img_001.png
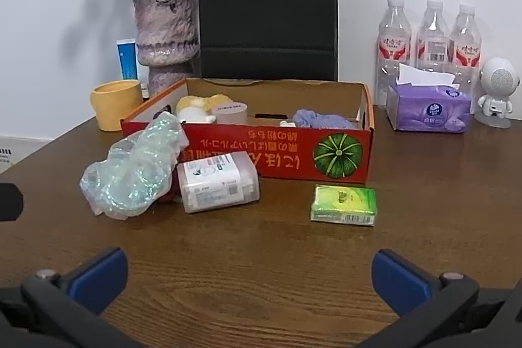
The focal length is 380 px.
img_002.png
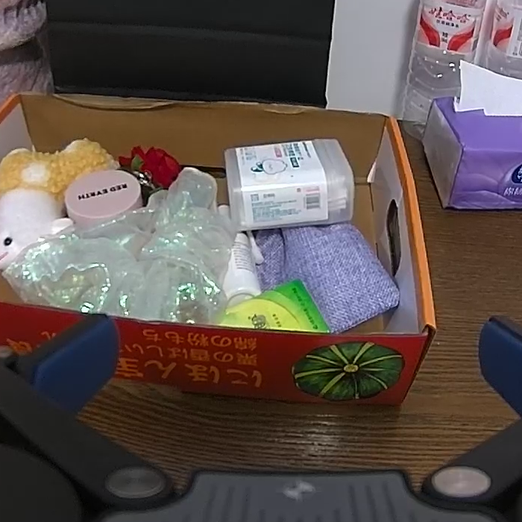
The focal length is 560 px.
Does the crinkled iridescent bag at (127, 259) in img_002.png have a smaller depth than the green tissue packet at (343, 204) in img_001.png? yes
